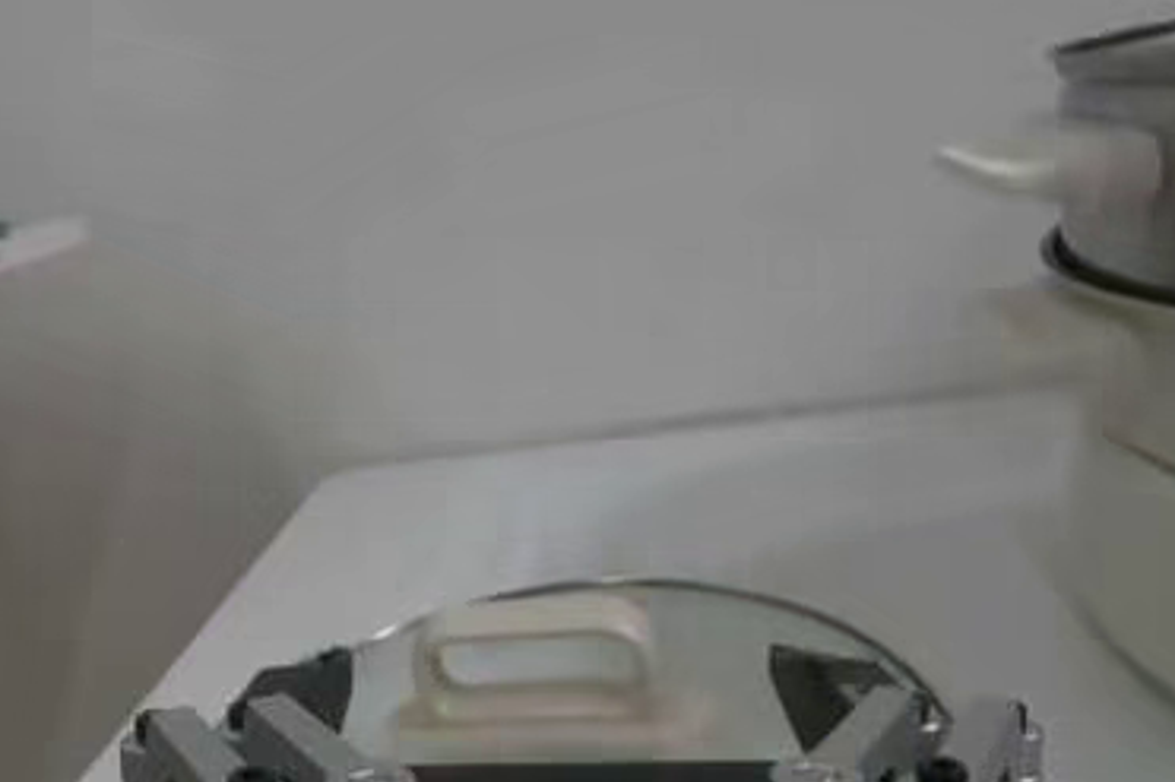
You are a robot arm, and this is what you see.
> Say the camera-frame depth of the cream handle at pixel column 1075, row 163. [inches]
12.2 inches
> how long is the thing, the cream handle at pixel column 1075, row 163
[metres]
0.064 metres
